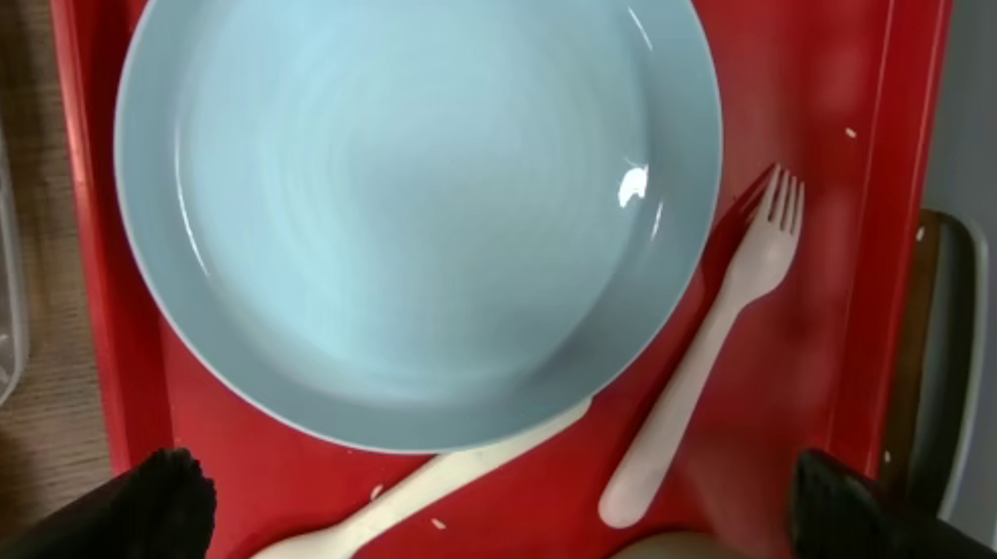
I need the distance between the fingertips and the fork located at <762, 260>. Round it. The gap is 19 centimetres.
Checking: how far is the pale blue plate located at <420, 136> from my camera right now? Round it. It's roughly 21 centimetres from the lens.
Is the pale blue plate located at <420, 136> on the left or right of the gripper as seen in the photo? Looks like left.
